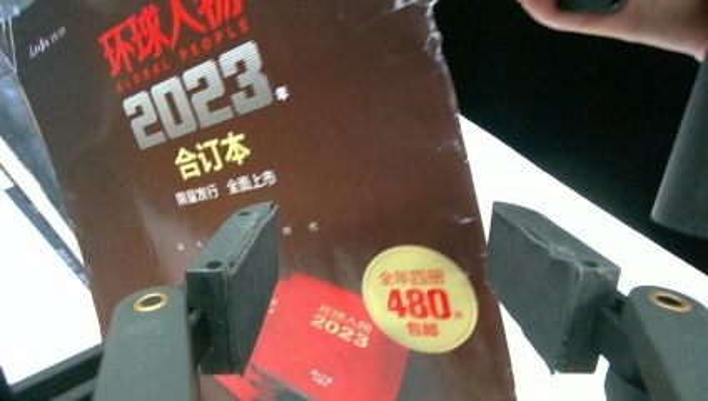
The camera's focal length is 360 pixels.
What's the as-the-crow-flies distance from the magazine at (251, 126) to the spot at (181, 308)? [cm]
~9.3 centimeters
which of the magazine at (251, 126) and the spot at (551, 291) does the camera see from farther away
It would be the magazine at (251, 126).
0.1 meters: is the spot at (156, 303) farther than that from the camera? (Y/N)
N
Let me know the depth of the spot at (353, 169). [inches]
5.1 inches or so.
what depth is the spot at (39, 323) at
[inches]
Close to 10.0 inches.
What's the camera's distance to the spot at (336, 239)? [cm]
That's 14.3 centimeters.
